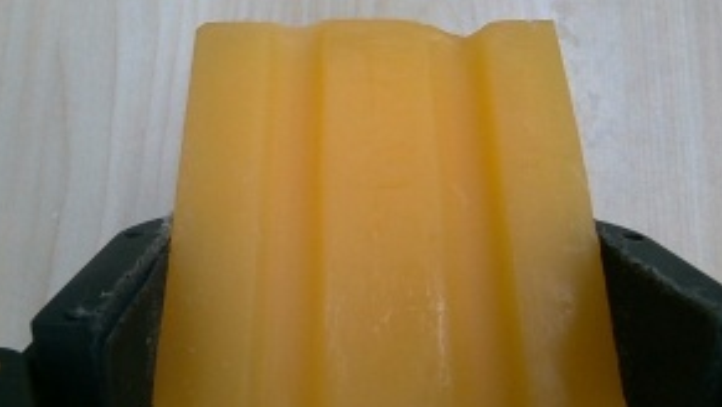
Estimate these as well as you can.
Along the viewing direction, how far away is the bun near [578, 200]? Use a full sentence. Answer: No bun in view, so I can't say.
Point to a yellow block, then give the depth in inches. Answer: [385, 291], 3.2 inches
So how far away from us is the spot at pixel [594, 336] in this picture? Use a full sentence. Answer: From the viewpoint of this photo, the spot at pixel [594, 336] is 3.2 inches away.
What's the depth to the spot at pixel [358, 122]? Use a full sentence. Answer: The camera sees the spot at pixel [358, 122] at a depth of 3.5 inches.
